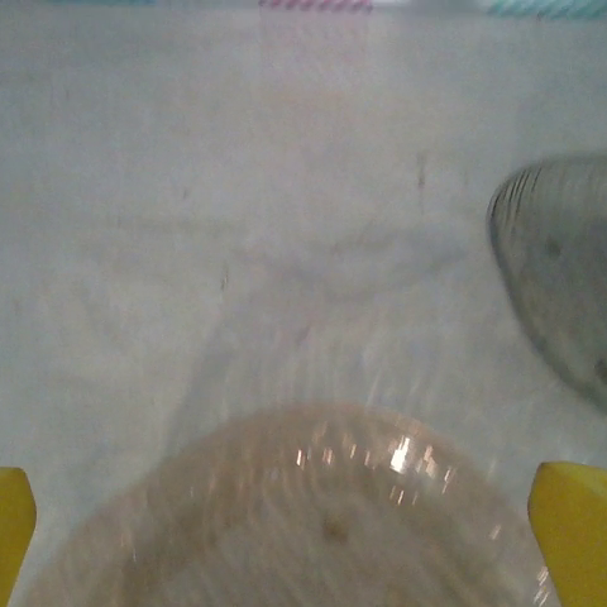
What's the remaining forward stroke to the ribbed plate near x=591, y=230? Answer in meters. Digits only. 0.152
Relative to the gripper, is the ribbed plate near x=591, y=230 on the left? no
